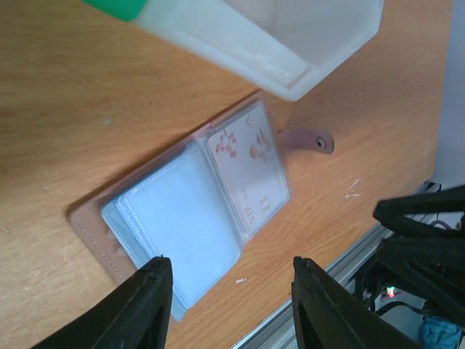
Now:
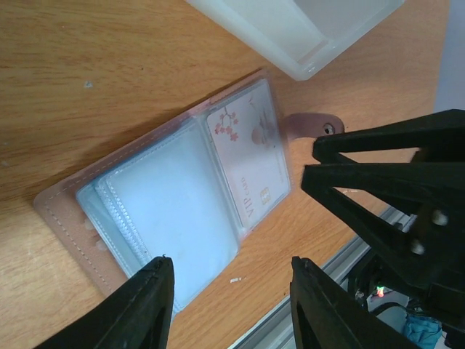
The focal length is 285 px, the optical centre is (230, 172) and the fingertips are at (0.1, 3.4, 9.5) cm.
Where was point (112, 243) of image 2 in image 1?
[131, 250]
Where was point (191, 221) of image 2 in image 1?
[197, 230]
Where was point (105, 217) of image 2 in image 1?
[124, 229]
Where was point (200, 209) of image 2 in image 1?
[205, 218]
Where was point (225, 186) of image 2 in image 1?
[227, 198]
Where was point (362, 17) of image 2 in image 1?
[341, 47]
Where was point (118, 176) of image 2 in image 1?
[134, 194]
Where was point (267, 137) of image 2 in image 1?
[264, 151]
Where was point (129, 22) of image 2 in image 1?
[139, 67]
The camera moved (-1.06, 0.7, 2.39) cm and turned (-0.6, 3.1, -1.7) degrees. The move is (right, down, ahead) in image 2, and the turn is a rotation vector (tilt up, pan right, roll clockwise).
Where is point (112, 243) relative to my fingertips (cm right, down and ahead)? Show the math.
Same point in image 1: (131, 250)
Lens distortion: small
Without the rotation = (131, 250) rotated by (0.6, -3.1, 1.7) degrees = (111, 245)
Shift in y = 245 - 243 = 2 px, too small to triangulate
Estimated depth ≈ 12.9 cm
Right of the camera = (x - centre x) · depth / focal length = (112 - 230) · 12.9 / 285 = -5.3 cm
Down from the camera = (y - centre y) · depth / focal length = (243 - 172) · 12.9 / 285 = 3.2 cm
Offset = (right, down, depth) - fingertips = (-5.3, 3.2, 12.9) - (0.1, 3.4, 9.5) = (-5.4, -0.2, 3.4) cm
Between the fingers? no
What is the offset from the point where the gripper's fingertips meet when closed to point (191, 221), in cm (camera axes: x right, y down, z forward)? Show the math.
Same point in image 1: (197, 230)
Lens distortion: small
Without the rotation = (197, 230) rotated by (0.6, -3.1, 1.7) degrees = (180, 226)
Shift in x = 180 - 191 = -11 px
Pixels from centre = 180 - 230 = -50 px
Depth = (focal length · move right - pixels from centre · move ahead) / shift = (285 · (-1.06) - (-50) · 2.39) / (-11) = (-302.1 - (-119.5)) / (-11) = -182.6 / (-11) = 16.6 cm
Right of the camera = (x - centre x) · depth / focal length = (191 - 230) · 16.6 / 285 = -2.3 cm
Down from the camera = (y - centre y) · depth / focal length = (221 - 172) · 16.6 / 285 = 2.9 cm
Offset = (right, down, depth) - fingertips = (-2.3, 2.9, 16.6) - (0.1, 3.4, 9.5) = (-2.4, -0.5, 7.1) cm
Between the fingers? no
